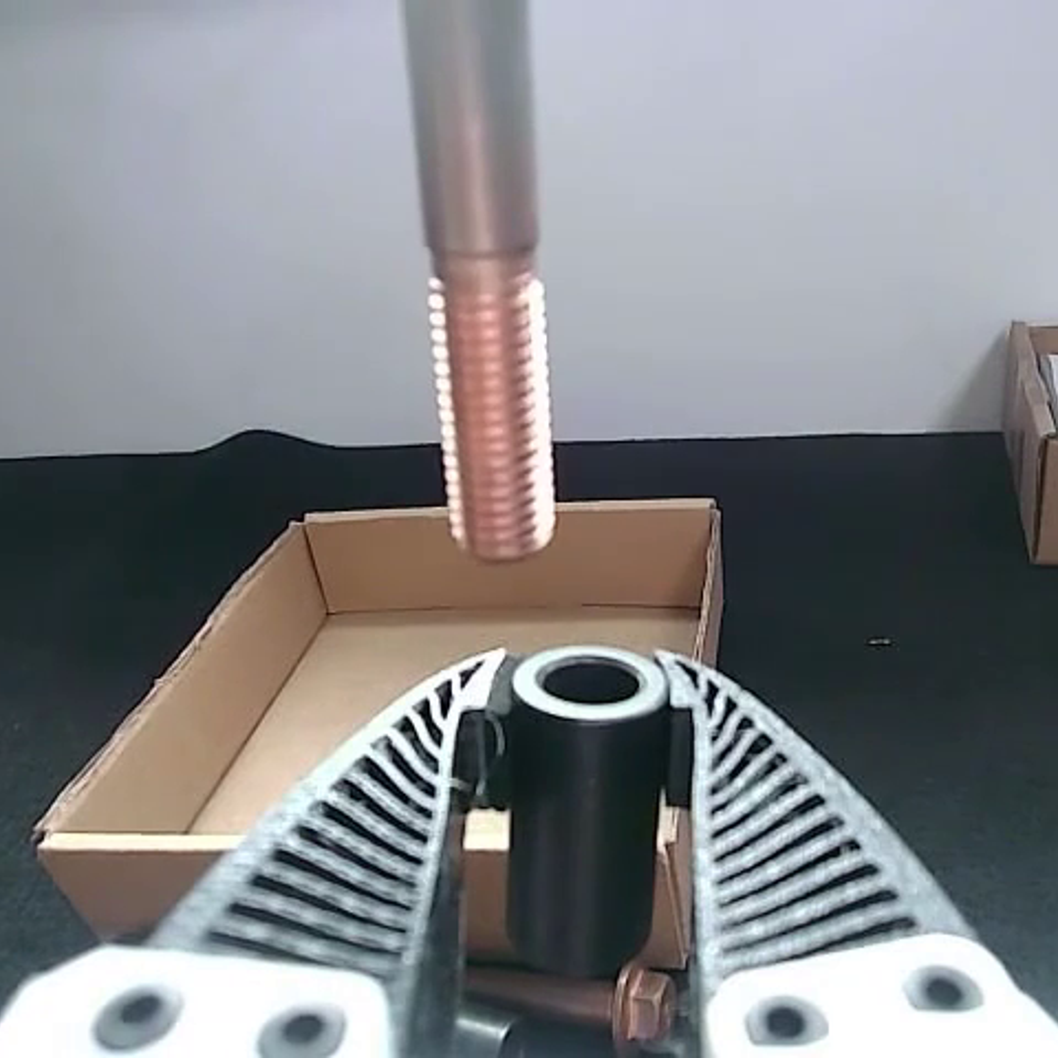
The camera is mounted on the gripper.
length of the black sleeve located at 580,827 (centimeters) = 4.2
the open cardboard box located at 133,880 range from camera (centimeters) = 25.4
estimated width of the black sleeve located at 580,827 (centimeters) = 1.8
